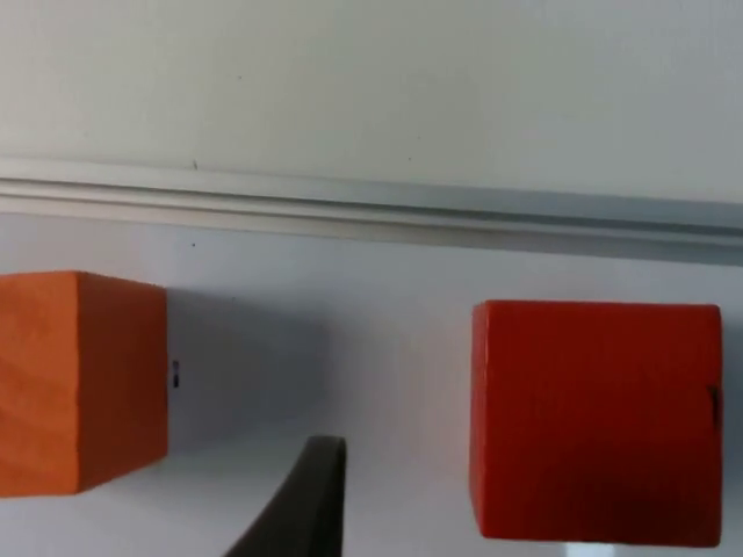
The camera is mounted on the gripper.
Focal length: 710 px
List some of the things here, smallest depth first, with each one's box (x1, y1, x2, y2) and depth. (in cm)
- red cube: [470, 301, 722, 547], 14.6 cm
- orange cube: [0, 272, 167, 497], 16.2 cm

